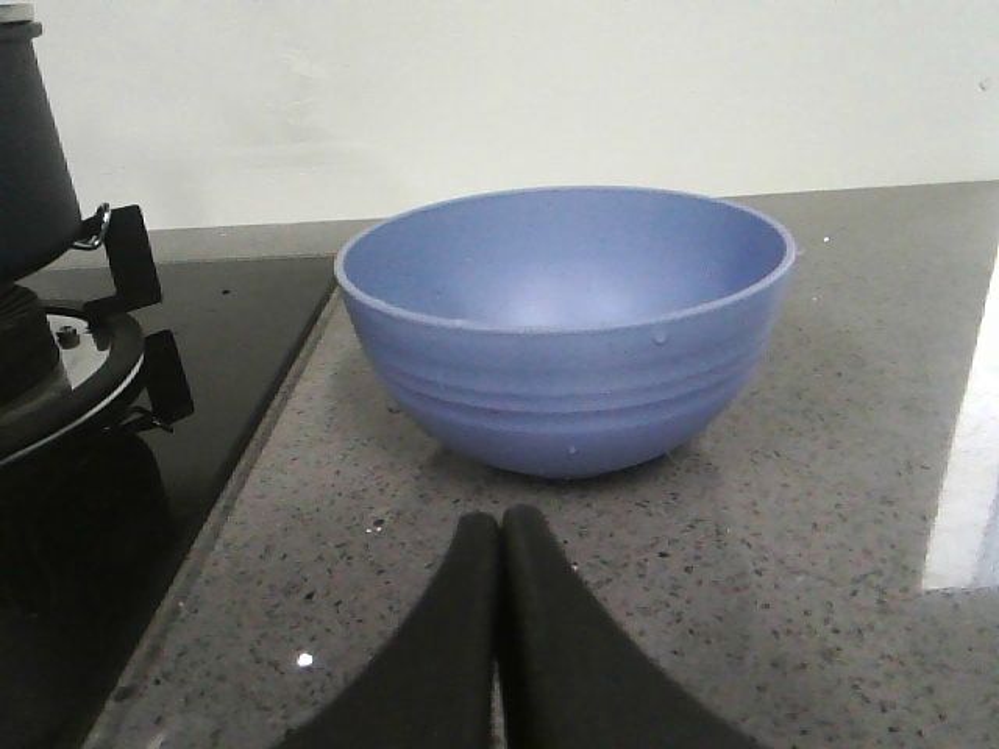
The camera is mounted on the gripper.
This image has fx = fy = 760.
Q: What's the minimum gripper opening that fits around the blue bowl in cm?
A: 12.1
